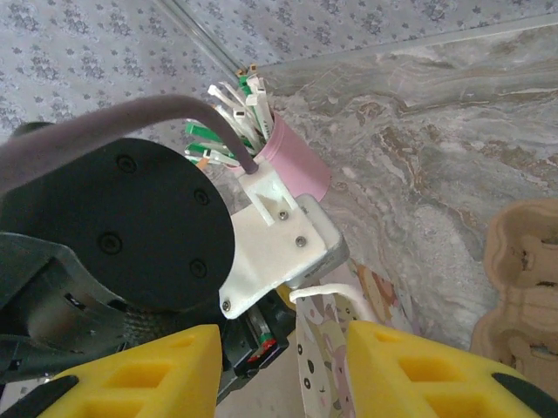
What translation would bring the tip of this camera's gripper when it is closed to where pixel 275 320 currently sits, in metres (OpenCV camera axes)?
(-0.004, 0.028, 0.101)

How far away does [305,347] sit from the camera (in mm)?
181

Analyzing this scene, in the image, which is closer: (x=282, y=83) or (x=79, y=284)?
(x=79, y=284)

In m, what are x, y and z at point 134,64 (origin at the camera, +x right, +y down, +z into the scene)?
(-0.330, -0.329, 0.767)

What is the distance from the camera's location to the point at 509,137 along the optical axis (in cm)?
42.9

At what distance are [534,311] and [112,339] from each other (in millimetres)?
344

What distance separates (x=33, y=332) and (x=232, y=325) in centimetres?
9.9

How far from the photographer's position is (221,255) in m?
0.116

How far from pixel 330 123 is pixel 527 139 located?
31.2 centimetres

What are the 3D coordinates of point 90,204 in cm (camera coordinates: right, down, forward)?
(-5.0, -0.1, 8.8)

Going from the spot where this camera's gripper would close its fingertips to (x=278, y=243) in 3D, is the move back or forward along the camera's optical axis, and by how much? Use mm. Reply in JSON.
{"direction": "forward", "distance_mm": 87}

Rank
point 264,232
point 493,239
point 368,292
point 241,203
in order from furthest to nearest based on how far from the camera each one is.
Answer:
1. point 241,203
2. point 493,239
3. point 368,292
4. point 264,232

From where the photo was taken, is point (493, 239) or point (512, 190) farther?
point (512, 190)

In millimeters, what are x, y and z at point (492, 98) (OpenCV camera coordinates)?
(292, -153, 465)

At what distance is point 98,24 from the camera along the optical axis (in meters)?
0.703

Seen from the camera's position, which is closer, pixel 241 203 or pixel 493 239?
pixel 493 239

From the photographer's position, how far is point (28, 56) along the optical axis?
63.1 cm

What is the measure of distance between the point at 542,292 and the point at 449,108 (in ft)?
0.976

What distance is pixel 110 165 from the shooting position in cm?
9.7

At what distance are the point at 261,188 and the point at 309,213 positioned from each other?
29mm

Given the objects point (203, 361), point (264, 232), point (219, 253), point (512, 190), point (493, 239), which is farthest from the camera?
point (512, 190)

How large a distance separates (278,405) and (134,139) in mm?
299

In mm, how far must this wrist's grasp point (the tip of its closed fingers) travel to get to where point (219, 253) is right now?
37

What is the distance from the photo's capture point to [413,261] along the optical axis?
0.436 meters

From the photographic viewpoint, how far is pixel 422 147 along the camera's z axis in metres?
0.498

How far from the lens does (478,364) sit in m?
0.066

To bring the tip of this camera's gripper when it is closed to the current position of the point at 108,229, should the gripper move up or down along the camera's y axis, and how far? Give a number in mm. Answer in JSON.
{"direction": "up", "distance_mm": 30}
